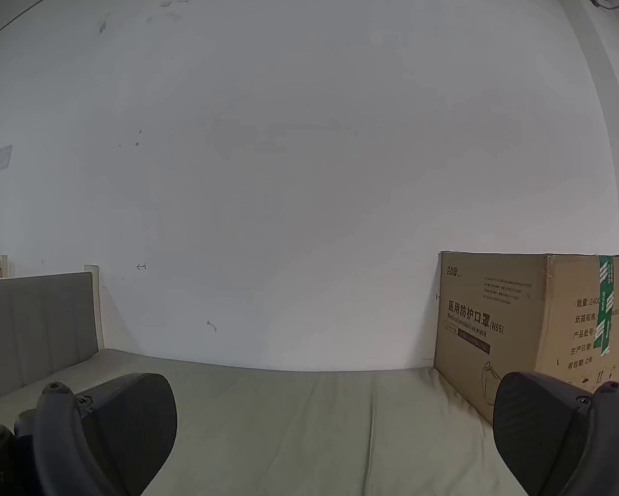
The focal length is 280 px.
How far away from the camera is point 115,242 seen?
1.09 metres

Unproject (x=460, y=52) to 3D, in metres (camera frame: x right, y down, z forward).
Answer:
(0.730, -0.973, 1.051)

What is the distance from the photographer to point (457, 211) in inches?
41.95

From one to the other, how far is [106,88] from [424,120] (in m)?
1.60

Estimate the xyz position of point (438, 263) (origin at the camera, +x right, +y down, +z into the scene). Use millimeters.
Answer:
(525, 63, 1076)

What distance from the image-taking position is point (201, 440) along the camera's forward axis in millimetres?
572

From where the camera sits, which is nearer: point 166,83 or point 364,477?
point 364,477

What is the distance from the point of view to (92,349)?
0.98 metres

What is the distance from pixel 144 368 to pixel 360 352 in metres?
0.87

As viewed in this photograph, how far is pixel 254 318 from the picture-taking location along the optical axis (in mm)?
1084

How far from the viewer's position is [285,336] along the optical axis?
1080 millimetres

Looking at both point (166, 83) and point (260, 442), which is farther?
point (166, 83)

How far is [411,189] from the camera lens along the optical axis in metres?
1.08

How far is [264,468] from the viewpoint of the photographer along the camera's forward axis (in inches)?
19.50

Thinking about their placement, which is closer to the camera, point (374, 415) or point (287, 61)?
point (374, 415)

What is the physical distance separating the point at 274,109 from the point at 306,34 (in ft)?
1.43

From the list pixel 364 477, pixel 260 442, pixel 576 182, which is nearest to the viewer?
pixel 364 477

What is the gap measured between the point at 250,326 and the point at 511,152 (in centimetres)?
138.1

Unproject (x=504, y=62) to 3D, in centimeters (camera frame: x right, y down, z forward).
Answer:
(98.7, -96.5, 102.8)

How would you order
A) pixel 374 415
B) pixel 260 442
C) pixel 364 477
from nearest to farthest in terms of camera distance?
pixel 364 477
pixel 260 442
pixel 374 415

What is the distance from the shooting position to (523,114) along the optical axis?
103.0cm

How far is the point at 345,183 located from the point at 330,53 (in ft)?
2.05

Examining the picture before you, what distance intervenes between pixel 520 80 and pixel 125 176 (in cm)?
198.8
